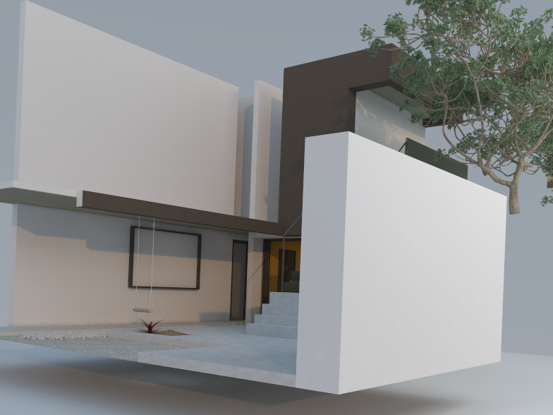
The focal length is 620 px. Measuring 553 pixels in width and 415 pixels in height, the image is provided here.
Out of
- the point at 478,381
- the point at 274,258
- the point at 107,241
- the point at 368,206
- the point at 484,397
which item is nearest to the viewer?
the point at 368,206

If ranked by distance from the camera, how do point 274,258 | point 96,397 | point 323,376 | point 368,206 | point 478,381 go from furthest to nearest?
1. point 274,258
2. point 478,381
3. point 96,397
4. point 368,206
5. point 323,376

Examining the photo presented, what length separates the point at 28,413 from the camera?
7080 mm

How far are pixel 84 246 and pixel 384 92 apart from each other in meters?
7.16

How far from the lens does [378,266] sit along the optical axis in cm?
602

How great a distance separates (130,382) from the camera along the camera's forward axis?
9485mm

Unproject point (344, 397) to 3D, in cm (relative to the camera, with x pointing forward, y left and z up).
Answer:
(887, -100, -277)

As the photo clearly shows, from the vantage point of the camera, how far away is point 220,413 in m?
7.39

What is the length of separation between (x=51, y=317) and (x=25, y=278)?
90cm

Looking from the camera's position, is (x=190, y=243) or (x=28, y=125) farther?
(x=190, y=243)

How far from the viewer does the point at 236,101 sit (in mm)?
15918

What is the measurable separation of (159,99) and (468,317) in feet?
28.8

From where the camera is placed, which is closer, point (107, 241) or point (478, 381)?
point (478, 381)

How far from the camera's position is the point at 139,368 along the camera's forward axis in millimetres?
11091

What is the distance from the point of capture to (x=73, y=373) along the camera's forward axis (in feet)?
33.6

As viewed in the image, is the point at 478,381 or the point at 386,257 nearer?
the point at 386,257

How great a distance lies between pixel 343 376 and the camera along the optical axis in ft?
17.9

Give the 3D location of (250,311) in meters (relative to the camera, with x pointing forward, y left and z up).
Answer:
(14.68, 0.63, -2.47)

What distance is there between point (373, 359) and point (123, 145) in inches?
345

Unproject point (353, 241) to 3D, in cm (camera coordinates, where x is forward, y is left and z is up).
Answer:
(569, -71, -31)

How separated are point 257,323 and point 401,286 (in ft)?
15.2

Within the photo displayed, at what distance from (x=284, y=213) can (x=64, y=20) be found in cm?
574

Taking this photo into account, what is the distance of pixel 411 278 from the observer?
6.56 meters
